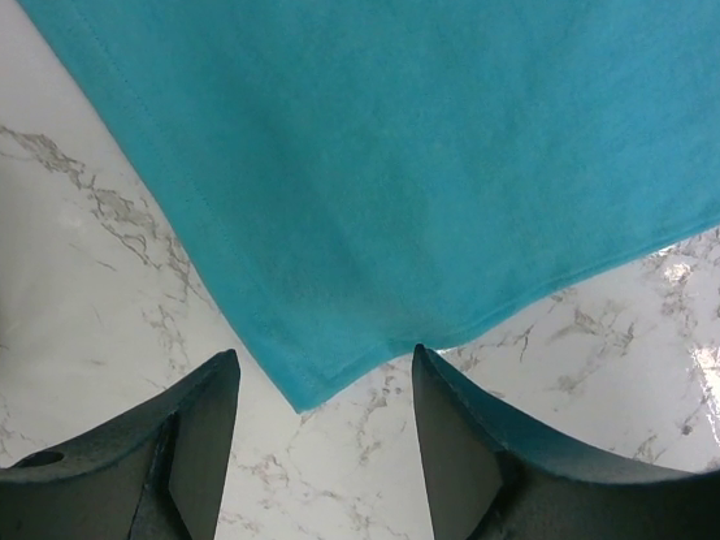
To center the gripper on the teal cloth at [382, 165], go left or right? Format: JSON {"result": "right"}
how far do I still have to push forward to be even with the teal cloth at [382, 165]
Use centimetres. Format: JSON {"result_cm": 6.7}
